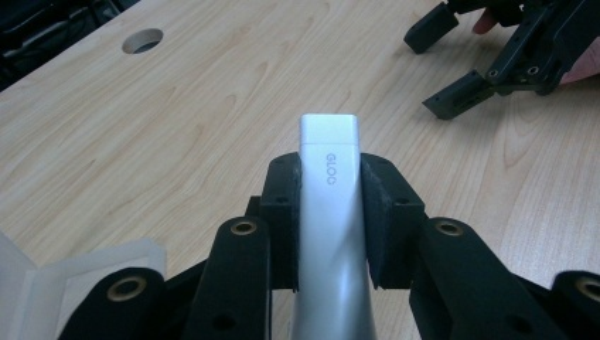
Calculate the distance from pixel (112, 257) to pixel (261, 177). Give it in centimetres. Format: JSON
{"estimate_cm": 11.2}
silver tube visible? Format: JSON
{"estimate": true}
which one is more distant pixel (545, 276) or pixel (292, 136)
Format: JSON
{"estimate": "pixel (292, 136)"}
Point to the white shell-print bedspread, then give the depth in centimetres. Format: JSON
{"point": null, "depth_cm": null}
